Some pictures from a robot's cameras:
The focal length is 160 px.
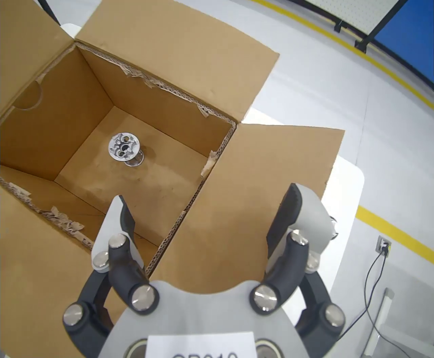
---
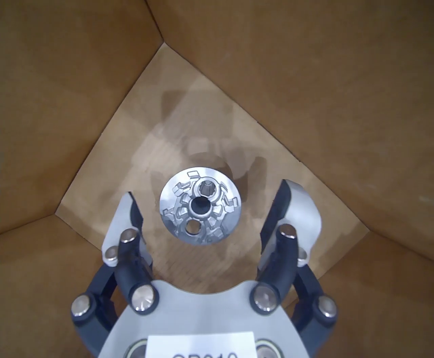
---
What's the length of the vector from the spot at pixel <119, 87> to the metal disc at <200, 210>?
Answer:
14.4 centimeters
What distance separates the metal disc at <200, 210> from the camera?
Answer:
12.0 centimeters
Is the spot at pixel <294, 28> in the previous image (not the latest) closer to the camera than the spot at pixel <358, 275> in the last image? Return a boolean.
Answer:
False
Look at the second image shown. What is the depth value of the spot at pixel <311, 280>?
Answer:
7.8 centimeters
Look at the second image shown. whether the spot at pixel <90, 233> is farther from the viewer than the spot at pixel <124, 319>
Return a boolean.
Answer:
True
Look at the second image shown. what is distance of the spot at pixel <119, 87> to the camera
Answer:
15.5 centimeters
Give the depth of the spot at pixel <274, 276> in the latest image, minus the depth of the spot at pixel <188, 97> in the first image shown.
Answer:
-16.9 centimeters
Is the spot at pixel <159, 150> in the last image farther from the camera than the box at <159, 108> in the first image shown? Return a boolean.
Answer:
False
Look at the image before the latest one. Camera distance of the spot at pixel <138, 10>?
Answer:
23.7 centimeters
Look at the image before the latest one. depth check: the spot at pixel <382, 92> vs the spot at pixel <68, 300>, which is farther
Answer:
The spot at pixel <382, 92>
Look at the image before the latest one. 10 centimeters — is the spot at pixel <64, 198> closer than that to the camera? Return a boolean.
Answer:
False
